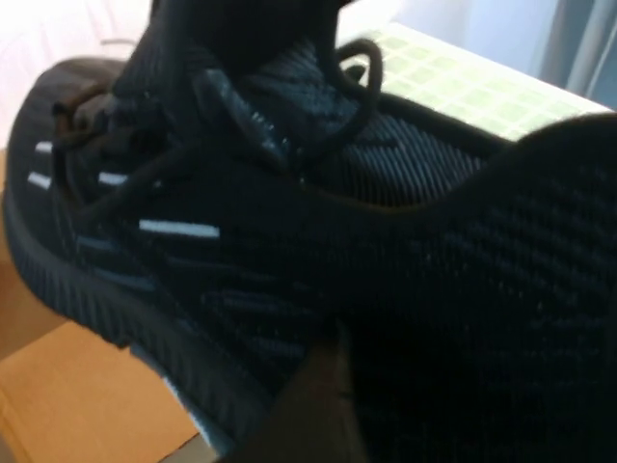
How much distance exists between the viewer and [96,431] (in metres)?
0.374

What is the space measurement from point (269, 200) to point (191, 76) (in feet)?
0.114

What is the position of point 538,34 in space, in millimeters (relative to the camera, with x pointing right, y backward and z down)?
(384, -967, -339)

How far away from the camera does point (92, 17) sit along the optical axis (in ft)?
1.671

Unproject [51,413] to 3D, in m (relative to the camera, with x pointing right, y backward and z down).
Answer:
(-0.165, -0.383, 0.113)

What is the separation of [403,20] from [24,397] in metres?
0.712

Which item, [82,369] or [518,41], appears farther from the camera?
[518,41]

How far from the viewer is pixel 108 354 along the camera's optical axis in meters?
0.417

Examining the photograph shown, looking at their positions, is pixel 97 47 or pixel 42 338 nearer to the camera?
pixel 42 338

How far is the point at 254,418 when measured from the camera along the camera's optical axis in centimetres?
12.4

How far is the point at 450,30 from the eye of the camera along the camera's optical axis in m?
0.910

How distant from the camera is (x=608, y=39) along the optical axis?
0.892m

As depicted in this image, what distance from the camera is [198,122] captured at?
0.135 meters

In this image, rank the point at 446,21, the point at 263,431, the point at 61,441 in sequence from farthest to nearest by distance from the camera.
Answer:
the point at 446,21 > the point at 61,441 > the point at 263,431

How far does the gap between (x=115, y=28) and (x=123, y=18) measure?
0.039 ft

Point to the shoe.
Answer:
[221, 241]

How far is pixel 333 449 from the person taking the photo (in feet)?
0.211

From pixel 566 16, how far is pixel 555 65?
3.24 inches
